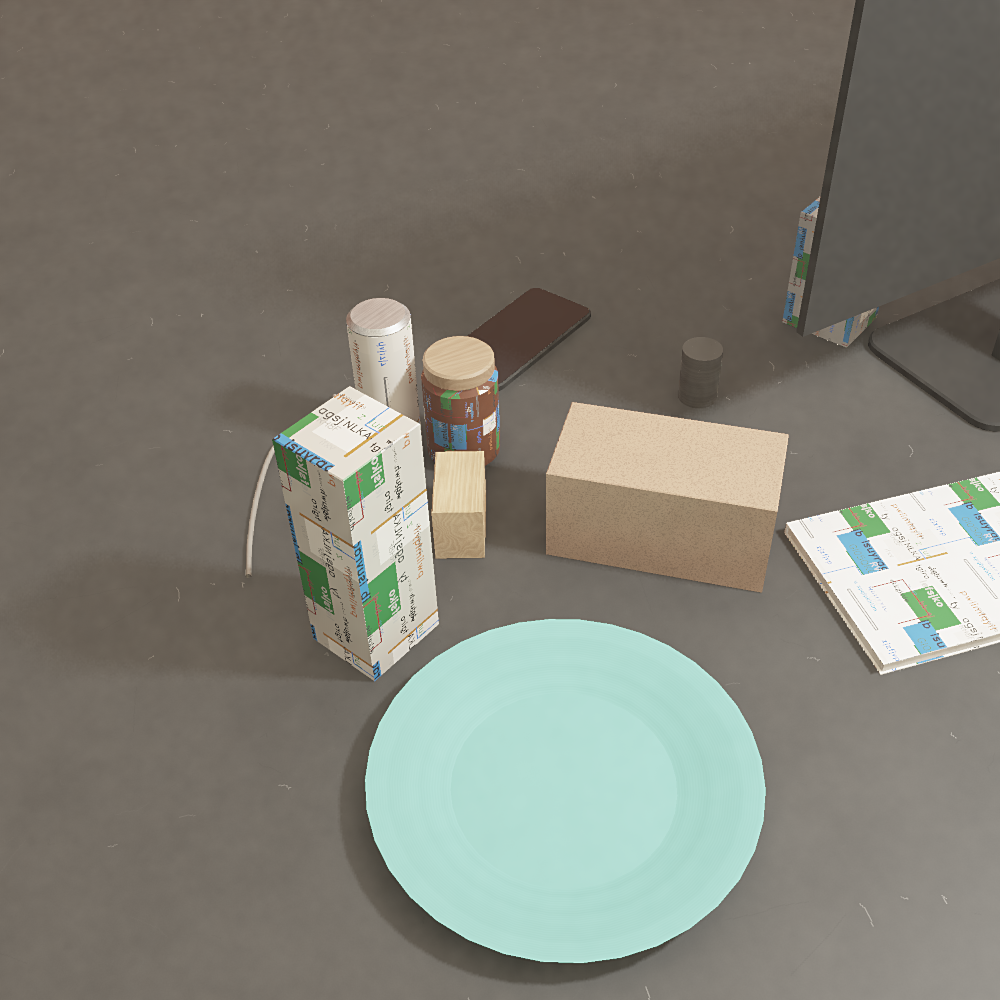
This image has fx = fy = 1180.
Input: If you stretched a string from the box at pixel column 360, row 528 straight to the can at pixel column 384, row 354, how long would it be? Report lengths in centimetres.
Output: 24.6 cm
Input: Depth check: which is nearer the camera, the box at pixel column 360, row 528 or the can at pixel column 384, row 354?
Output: The box
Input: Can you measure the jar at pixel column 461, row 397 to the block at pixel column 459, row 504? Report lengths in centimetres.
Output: 9.8 cm
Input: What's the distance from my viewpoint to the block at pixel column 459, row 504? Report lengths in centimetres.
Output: 91.7 cm
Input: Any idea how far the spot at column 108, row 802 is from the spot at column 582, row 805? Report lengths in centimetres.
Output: 31.8 cm
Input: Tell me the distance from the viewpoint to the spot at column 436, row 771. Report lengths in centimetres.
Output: 79.4 cm
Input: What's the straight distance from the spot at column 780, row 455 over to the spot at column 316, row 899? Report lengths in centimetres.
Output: 46.2 cm
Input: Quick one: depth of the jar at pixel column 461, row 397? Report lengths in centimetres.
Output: 96.2 cm
